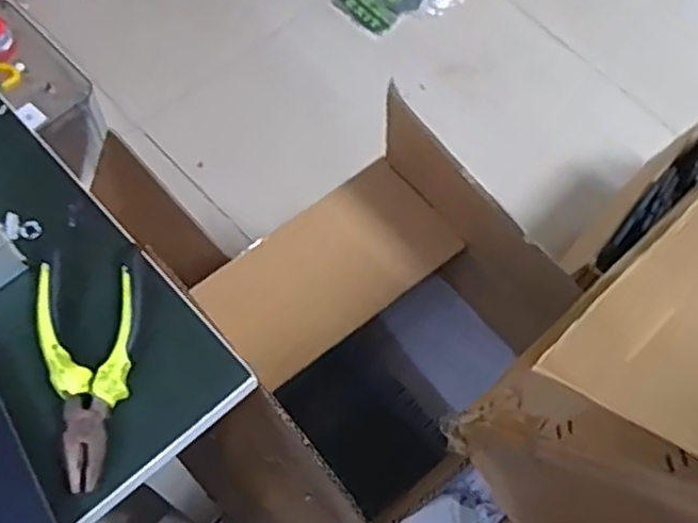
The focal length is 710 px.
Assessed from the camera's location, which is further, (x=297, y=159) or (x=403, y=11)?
(x=403, y=11)

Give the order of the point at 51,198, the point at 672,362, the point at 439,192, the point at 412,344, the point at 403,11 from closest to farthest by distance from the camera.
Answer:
the point at 672,362
the point at 51,198
the point at 439,192
the point at 412,344
the point at 403,11

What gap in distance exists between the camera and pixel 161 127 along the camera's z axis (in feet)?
4.88

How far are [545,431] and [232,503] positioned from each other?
65.4 centimetres

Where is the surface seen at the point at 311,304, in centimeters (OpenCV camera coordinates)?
(-4.4, 5.1, 82.0)

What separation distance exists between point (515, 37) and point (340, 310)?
113.3cm

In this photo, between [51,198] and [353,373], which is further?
[353,373]

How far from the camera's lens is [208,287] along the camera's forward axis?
81.8 centimetres

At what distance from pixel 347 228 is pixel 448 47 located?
3.080 ft

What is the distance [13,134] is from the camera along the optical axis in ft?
1.67

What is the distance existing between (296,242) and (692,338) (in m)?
0.53

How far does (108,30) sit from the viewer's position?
1.59m

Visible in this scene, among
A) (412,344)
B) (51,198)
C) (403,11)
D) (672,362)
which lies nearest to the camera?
(672,362)

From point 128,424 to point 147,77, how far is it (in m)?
1.26

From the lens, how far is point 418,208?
0.86 metres

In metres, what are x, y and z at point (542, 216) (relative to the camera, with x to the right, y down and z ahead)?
(0.375, -0.082, 1.428)

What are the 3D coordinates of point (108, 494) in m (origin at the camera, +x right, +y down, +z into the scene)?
(-0.141, 0.137, 0.400)

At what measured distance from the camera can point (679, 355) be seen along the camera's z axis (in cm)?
38.8

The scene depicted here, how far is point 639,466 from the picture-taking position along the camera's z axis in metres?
0.40

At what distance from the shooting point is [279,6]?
1590 millimetres

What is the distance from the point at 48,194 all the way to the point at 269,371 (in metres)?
0.35

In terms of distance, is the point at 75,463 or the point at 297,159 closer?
the point at 75,463

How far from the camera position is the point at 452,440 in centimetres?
54.0
